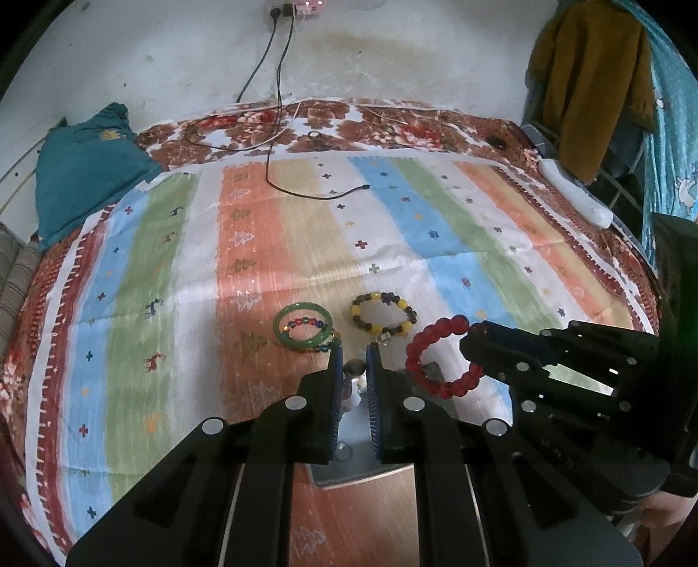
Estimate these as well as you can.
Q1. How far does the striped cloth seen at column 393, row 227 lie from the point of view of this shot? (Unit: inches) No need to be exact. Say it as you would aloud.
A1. Nineteen inches.

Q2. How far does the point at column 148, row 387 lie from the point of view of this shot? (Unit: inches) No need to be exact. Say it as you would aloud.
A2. Nine inches.

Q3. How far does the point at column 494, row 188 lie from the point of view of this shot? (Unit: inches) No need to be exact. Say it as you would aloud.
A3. Twenty-seven inches.

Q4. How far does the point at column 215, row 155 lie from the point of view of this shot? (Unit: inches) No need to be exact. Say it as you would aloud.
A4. Twenty-three inches.

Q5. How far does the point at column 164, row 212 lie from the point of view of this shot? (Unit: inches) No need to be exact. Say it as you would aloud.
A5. Seventeen inches.

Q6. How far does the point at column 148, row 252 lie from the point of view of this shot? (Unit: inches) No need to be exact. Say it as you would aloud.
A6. Fifteen inches.

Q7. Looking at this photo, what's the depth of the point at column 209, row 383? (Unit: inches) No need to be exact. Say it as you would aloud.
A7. Ten inches.

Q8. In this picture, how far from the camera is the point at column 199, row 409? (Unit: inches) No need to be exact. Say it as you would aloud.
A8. Nine inches.

